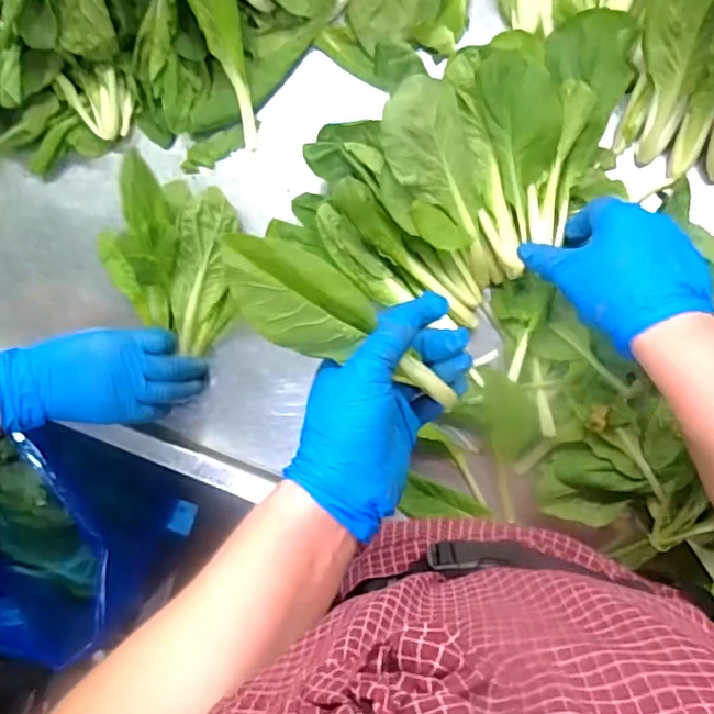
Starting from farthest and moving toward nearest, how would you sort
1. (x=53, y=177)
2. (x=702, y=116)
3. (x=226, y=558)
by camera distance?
(x=53, y=177), (x=702, y=116), (x=226, y=558)

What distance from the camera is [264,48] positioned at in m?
0.550

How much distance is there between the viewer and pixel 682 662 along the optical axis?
0.207 meters

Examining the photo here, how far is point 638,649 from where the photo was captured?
0.721 ft

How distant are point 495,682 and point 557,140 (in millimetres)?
382

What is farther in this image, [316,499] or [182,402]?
[182,402]

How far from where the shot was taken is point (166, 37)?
1.732 ft

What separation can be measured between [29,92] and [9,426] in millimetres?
306

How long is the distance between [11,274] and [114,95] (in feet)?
0.636

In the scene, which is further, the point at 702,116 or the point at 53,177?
the point at 53,177

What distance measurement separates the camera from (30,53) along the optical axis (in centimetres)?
54.7

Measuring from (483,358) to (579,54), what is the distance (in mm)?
244

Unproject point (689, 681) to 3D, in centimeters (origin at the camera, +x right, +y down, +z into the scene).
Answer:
(10.5, 10.3, 19.7)

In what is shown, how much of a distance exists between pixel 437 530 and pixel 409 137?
0.278 meters

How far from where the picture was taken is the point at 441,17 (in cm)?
52.9

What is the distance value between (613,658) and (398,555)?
191mm

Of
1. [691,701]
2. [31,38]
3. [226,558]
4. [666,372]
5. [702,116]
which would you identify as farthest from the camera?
[31,38]

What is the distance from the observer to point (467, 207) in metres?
0.476

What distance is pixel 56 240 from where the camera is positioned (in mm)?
589

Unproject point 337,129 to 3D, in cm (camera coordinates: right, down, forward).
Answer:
(-1.6, -19.4, 52.7)

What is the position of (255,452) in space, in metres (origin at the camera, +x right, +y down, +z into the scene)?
(-0.087, 0.082, 0.533)

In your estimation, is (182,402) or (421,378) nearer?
(421,378)

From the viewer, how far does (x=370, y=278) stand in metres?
0.503
